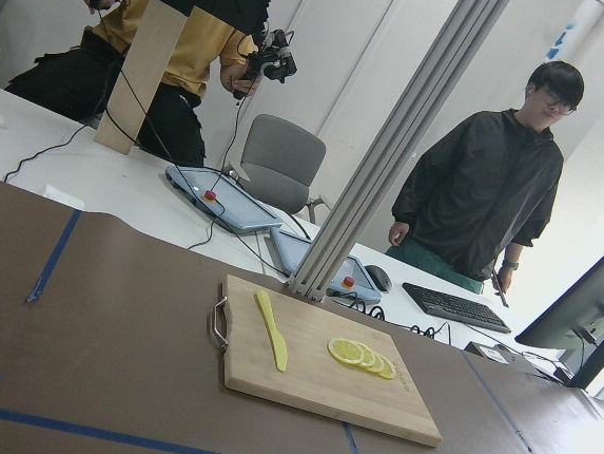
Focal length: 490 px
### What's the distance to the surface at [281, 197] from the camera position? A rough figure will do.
241 centimetres.

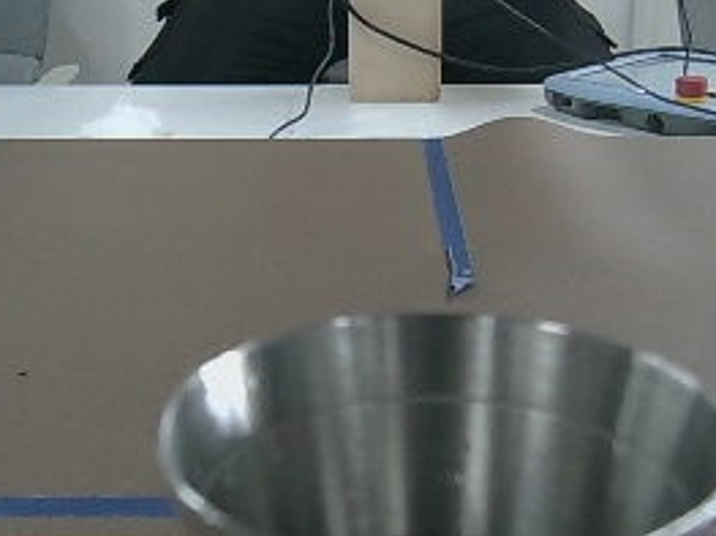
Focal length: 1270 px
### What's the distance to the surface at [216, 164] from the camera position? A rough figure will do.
65 centimetres.

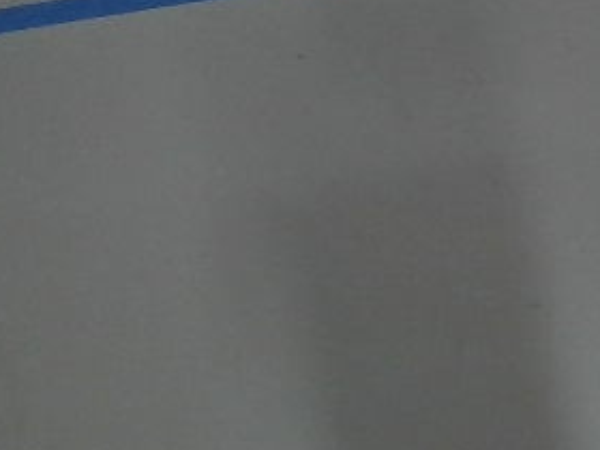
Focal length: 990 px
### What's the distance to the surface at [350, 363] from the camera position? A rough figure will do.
39 centimetres.

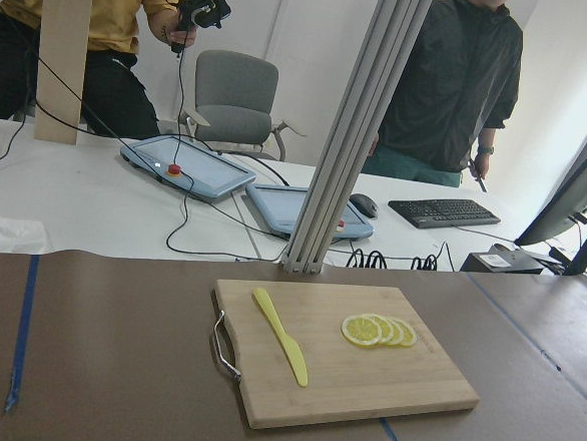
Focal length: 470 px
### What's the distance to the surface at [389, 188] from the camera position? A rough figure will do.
150 centimetres.

